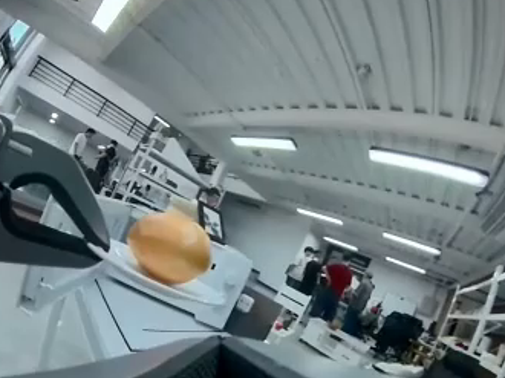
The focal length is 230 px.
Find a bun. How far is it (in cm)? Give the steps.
Location: (170, 247)
Edge pixels: (149, 214), (192, 281)
Span in the image = sqrt((192 - 149)**2 + (281 - 214)**2) = 80 px
Real span ~ 7.1 cm
Distance from the camera = focal length * real span / span in the image = 230 * 7.1 / 80 = 20.4 cm
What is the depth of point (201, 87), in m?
3.027
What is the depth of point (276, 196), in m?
5.162
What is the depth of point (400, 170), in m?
2.617
